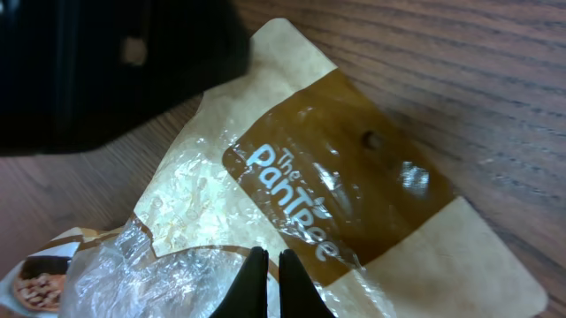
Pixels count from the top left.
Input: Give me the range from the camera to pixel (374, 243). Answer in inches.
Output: 4.2
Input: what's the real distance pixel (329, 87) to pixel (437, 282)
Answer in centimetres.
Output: 8.4
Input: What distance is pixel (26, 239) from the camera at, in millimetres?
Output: 262
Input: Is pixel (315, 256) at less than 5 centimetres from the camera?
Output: nope
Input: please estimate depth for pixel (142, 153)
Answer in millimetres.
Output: 188
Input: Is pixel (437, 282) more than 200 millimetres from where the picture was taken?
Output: nope
